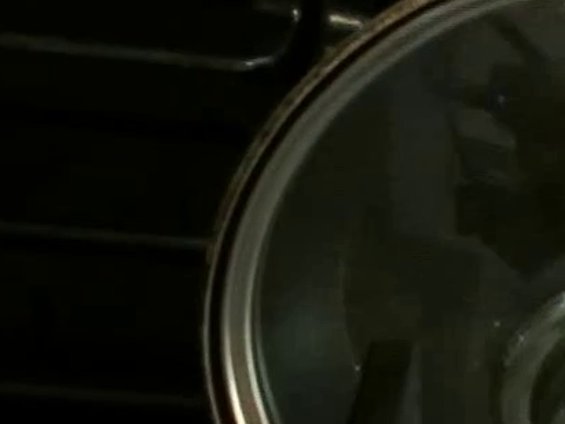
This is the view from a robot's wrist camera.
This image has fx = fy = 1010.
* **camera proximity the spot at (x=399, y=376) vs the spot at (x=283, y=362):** the spot at (x=399, y=376)
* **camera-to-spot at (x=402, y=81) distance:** 23 cm
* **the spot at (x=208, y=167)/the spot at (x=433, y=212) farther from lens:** the spot at (x=208, y=167)
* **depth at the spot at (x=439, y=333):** 26 cm
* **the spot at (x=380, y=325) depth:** 26 cm
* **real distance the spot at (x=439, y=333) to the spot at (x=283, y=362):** 4 cm
